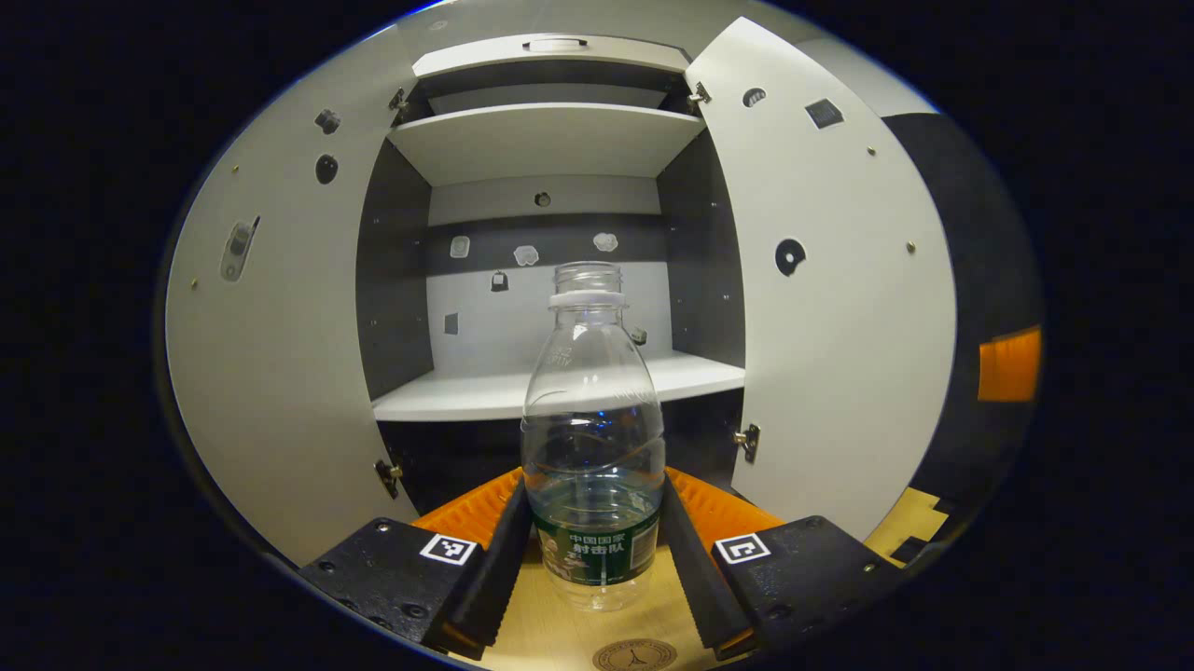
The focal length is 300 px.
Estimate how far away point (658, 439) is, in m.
0.114
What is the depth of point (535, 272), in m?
0.545
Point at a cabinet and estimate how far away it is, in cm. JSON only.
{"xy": [546, 139], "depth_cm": 38.7}
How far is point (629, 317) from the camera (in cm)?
58.8
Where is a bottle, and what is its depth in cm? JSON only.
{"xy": [592, 437], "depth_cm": 10.1}
